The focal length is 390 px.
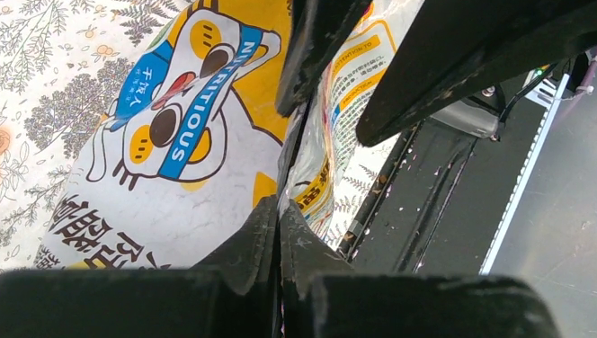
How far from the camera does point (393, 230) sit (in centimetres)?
40.1

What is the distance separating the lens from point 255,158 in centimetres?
17.4

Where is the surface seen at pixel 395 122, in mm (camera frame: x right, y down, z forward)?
(33, -16, 132)

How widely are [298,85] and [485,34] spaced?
0.054 metres

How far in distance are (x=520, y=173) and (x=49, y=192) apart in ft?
1.608

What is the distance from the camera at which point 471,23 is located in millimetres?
107

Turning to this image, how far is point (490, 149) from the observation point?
42.9cm

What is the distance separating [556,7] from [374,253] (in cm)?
33.2

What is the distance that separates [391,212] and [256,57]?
0.261 m

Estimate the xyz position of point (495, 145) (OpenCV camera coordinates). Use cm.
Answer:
(21.6, -2.6, 43.1)

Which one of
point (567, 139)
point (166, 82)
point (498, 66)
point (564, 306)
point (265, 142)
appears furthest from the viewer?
point (567, 139)

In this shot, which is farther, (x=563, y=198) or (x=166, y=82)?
(x=563, y=198)

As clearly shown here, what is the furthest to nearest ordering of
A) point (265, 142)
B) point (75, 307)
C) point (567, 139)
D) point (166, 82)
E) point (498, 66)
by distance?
point (567, 139), point (166, 82), point (265, 142), point (498, 66), point (75, 307)

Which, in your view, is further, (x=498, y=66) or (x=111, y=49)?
(x=111, y=49)

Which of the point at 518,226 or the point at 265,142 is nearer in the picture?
the point at 265,142

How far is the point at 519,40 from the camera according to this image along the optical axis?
9.4 cm

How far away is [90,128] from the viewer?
0.387 metres

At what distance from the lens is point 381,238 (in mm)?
398

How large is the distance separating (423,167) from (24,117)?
1.375ft

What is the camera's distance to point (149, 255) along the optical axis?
0.180m

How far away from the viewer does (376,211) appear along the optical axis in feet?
1.327

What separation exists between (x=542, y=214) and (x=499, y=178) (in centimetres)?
5.9

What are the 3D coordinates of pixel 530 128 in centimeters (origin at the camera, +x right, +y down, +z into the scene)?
(26.0, -4.6, 44.0)
